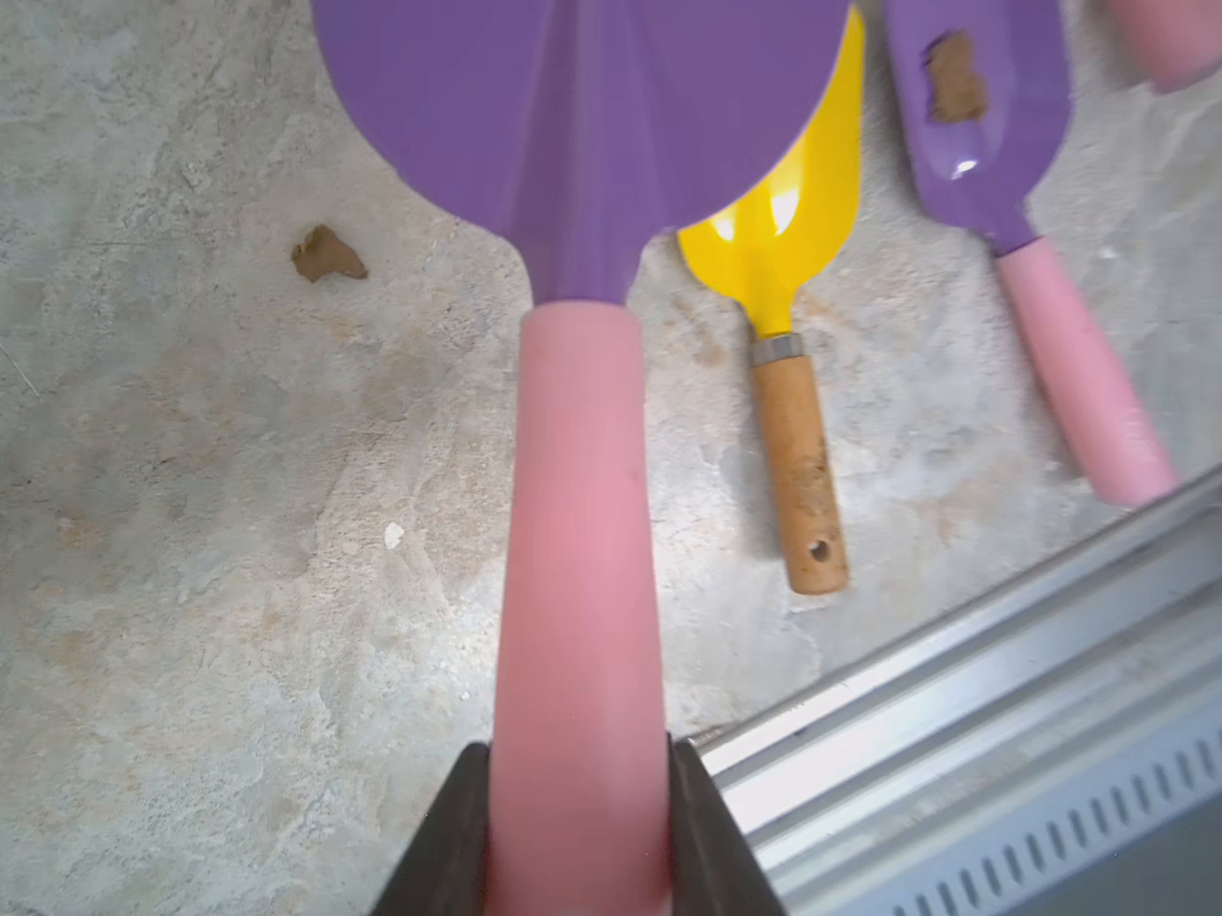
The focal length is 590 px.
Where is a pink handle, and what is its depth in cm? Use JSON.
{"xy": [1086, 382], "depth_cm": 22.3}
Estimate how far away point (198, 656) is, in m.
0.217
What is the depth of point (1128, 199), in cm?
23.7
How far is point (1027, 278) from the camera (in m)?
0.224
